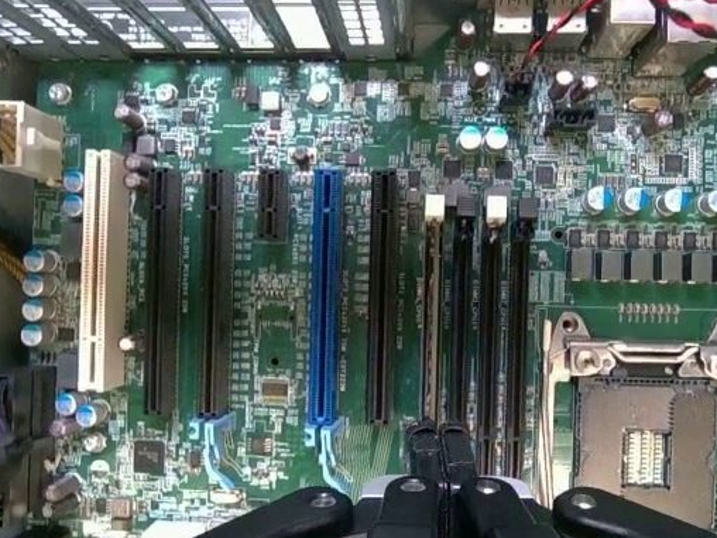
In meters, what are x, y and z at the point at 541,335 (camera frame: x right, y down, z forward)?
(0.066, 0.024, 0.195)

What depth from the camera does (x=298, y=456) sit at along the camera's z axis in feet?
0.672

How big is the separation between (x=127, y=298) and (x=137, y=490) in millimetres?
73

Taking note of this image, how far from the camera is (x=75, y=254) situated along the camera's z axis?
0.696 ft

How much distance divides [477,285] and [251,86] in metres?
0.111

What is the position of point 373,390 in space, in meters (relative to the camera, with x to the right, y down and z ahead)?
(0.005, 0.042, 0.192)

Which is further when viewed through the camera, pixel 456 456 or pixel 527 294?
pixel 527 294

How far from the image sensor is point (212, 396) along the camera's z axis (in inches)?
7.88

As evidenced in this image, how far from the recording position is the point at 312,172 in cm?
20.9

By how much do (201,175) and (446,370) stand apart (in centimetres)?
11.7

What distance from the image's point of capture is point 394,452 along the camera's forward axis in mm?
201

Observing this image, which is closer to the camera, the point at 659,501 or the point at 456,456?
the point at 456,456

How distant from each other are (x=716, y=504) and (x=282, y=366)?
16.3 centimetres

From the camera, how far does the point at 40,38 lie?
204 millimetres

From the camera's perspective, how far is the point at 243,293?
210mm

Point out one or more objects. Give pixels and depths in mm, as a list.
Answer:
- bare processor socket (648, 435): 189 mm
- ram (434, 309): 195 mm

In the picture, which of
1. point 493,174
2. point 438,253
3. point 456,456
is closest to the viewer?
point 456,456

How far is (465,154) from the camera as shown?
202 millimetres
